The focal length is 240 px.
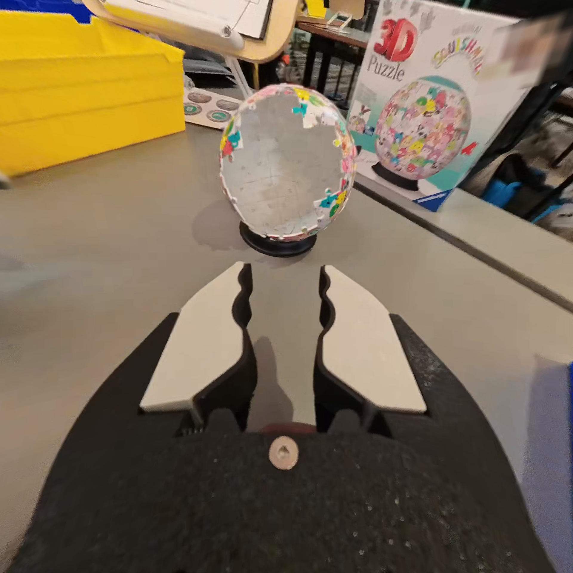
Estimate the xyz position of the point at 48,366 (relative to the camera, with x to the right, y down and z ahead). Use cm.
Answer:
(-15.9, 5.4, 16.1)

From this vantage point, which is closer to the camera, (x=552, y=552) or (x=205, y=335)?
(x=205, y=335)

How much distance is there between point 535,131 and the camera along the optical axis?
3308mm

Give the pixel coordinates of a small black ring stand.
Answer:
[279,243]

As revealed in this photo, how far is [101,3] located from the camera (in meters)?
0.354

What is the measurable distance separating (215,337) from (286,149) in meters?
0.159

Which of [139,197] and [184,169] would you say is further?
[184,169]

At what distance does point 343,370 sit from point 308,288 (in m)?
0.170

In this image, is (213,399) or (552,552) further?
(552,552)

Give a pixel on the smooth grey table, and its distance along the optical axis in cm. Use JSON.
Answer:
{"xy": [93, 248], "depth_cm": 22.9}

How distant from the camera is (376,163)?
15.13 inches

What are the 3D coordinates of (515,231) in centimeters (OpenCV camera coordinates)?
(34.7, -8.3, 36.4)

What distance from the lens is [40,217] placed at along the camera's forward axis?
243 millimetres

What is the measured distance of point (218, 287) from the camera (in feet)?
0.341

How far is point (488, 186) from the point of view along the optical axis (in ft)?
5.306

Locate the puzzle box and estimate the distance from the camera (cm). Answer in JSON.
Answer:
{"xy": [434, 108], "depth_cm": 30.3}

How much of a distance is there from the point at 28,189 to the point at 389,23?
1.506 ft

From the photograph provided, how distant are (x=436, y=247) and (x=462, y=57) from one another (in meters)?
0.207

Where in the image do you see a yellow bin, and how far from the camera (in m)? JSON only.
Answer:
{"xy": [86, 89], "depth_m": 0.280}

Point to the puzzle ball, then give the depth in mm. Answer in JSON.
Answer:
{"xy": [286, 161], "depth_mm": 186}

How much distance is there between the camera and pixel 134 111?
333mm

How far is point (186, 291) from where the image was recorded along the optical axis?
0.703 feet
